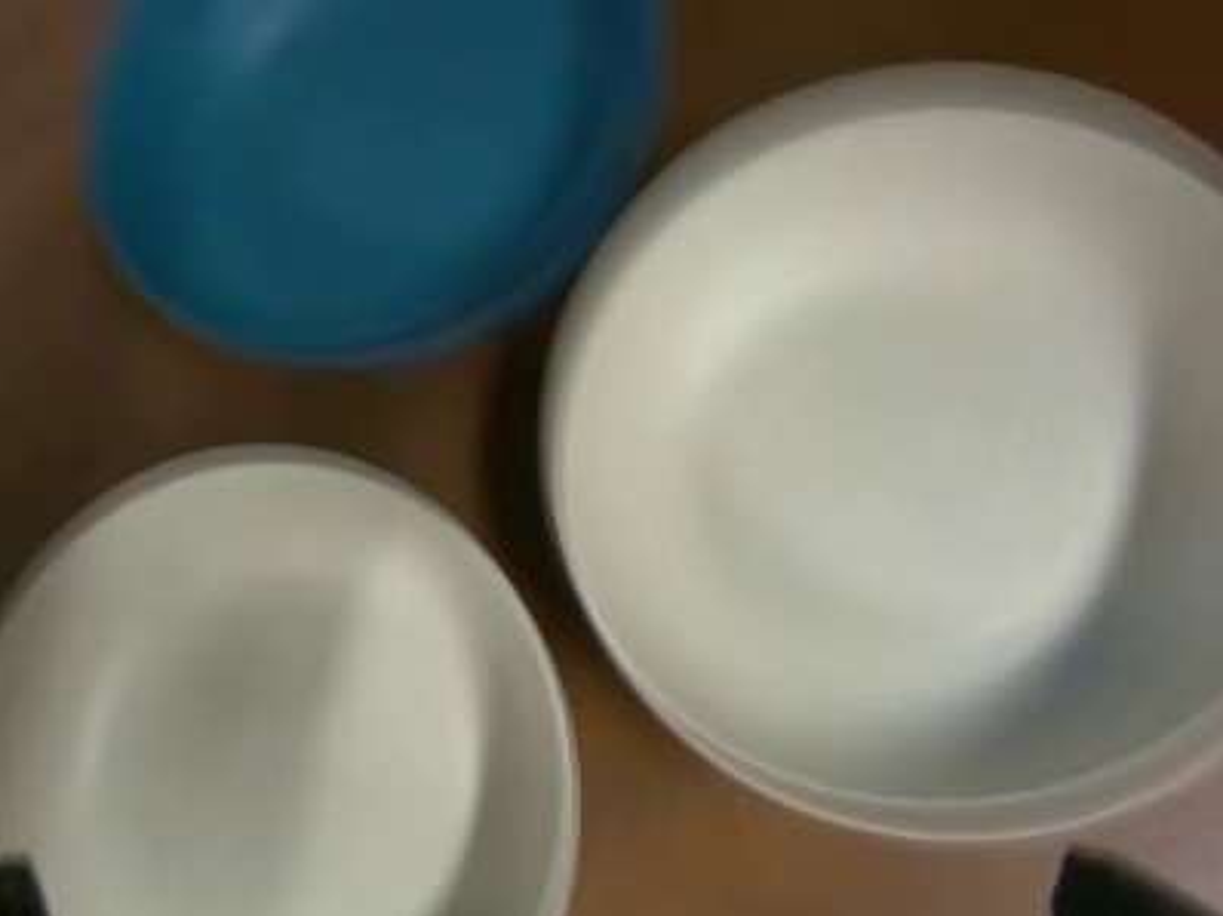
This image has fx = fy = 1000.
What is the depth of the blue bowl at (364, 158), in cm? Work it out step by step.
Actual size: about 19.0 cm
Opposite edges: (90, 182), (631, 182)
Size in pixels = 631 - 90 = 541 px
Distance = focal length * actual size / size in pixels = 1000 * 19.0 / 541 = 35.1 cm
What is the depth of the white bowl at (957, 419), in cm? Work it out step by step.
Actual size: about 25.6 cm
Opposite edges: (879, 71), (1031, 834)
Size in pixels = sqrt((1031 - 879)^2 + (834 - 71)^2) = 778 px
Distance = focal length * actual size / size in pixels = 1000 * 25.6 / 778 = 32.9 cm
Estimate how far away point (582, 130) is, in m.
0.36
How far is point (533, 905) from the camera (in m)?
0.31
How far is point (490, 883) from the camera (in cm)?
31.6
